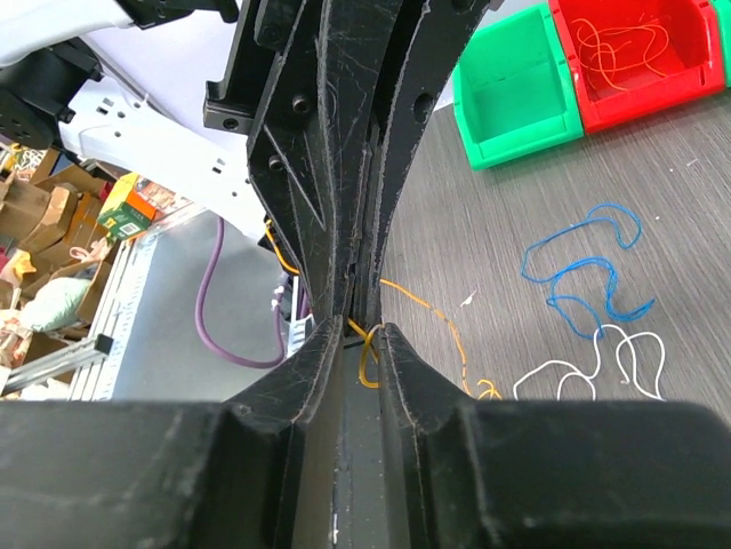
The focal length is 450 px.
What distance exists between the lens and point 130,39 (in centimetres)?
62.6

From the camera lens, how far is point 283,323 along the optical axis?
0.575m

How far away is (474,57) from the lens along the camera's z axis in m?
0.568

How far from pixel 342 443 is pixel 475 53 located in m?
0.492

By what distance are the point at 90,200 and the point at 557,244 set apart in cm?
285.9

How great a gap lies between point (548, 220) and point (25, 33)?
45.7 centimetres

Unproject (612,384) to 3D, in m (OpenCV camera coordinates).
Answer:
(0.197, 0.089, 0.356)

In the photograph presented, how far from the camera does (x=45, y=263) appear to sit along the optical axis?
8.568 ft

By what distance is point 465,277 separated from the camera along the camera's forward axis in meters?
0.475

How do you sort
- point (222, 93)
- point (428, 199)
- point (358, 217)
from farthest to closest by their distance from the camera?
point (428, 199)
point (222, 93)
point (358, 217)

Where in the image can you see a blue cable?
[589,260]

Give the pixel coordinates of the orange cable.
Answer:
(368, 357)

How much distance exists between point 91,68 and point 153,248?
515 mm

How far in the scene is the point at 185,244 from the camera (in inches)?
31.34

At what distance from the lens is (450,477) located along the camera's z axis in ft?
0.143

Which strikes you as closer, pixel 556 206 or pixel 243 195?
pixel 243 195

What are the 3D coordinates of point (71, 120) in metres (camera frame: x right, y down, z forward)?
(-0.249, -0.129, 0.372)

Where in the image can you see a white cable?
[597, 352]

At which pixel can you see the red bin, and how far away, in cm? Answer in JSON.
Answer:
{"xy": [651, 109], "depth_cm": 43.4}

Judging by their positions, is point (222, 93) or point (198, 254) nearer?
point (222, 93)

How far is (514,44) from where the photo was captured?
55.1 cm
